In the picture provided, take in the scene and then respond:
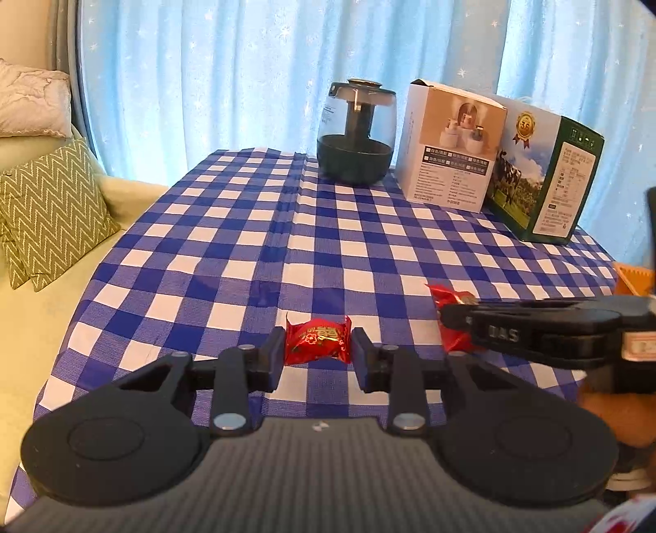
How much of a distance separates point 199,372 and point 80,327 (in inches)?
7.47

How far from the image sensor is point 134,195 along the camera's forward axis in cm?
83.1

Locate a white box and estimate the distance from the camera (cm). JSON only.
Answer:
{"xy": [451, 144], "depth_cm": 39.8}

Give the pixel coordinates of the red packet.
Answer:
[449,297]

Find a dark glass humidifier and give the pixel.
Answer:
(356, 131)

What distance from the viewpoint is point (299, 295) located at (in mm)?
262

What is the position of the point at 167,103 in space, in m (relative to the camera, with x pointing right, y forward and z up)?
(-0.478, 0.787, 0.491)

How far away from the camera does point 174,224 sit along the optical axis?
1.084ft

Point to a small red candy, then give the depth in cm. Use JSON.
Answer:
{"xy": [318, 342], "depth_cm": 14.4}

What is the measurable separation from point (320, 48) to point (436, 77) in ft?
0.943

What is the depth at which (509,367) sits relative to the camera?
213 millimetres

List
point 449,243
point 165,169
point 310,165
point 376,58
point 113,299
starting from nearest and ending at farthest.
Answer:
point 113,299 → point 449,243 → point 310,165 → point 376,58 → point 165,169

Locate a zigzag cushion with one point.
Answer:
(45, 213)

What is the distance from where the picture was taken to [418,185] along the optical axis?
44.1cm

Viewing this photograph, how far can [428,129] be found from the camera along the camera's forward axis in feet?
1.288

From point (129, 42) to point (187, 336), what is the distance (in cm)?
103.3

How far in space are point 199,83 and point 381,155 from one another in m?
0.608

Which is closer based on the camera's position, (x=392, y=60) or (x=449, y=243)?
(x=449, y=243)

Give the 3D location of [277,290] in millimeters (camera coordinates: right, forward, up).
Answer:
(-37, 264, -27)

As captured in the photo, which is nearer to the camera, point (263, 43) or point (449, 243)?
point (449, 243)

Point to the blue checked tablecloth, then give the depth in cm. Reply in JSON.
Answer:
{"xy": [328, 246], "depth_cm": 32.4}

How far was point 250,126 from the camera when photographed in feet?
2.557

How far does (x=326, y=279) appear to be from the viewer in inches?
11.02
